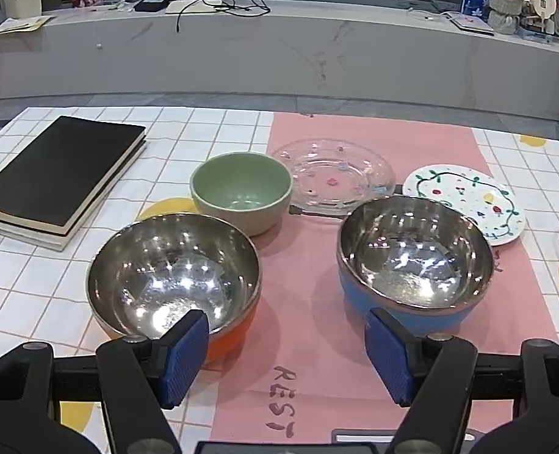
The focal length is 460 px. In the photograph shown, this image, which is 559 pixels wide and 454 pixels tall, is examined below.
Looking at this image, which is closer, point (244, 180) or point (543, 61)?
point (244, 180)

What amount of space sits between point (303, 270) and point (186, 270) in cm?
11.3

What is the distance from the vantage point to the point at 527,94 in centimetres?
153.4

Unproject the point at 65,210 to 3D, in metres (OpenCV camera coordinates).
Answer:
(-0.219, -0.016, 0.431)

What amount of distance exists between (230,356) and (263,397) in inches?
1.73

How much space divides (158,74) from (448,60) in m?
1.056

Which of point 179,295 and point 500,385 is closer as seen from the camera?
point 500,385

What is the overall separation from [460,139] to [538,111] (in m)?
1.283

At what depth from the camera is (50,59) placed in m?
1.515

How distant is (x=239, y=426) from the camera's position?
0.296 m

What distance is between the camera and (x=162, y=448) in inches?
2.44

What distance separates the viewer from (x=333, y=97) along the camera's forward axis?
160.6 cm

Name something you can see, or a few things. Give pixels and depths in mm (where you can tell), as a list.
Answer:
- clear glass plate [332,172]
- painted white plate [467,199]
- pink mat [311,327]: 364 mm
- orange-shelled steel bowl [174,276]: 350 mm
- blue-shelled steel bowl [415,257]: 371 mm
- green bowl [241,187]: 464 mm

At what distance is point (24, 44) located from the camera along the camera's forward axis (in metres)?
1.474

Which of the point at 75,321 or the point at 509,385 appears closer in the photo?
the point at 509,385

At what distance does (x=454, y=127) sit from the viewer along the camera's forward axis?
2.047 feet

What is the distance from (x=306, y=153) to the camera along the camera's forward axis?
1.783 feet

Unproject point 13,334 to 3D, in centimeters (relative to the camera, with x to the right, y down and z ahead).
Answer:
(-22.9, 9.5, 33.8)
